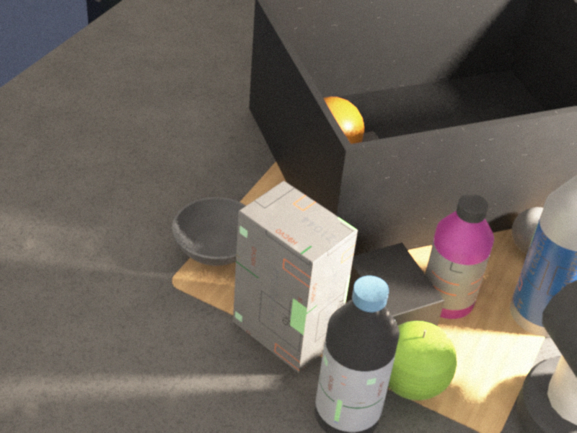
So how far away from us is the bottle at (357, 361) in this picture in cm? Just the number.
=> 86.0
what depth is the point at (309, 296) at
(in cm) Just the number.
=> 91.5
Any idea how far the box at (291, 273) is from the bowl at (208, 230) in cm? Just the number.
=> 23.4
